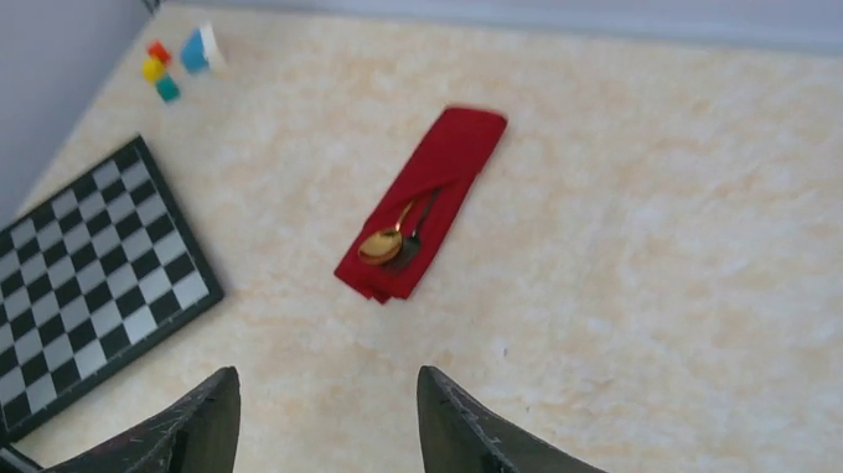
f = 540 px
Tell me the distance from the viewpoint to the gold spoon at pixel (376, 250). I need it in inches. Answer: 22.1 in
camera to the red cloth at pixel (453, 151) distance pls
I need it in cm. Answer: 59.6 cm
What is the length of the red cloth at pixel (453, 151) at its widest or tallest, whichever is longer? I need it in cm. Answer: 25.2 cm
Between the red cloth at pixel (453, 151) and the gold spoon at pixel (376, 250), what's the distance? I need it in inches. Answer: 5.8 in
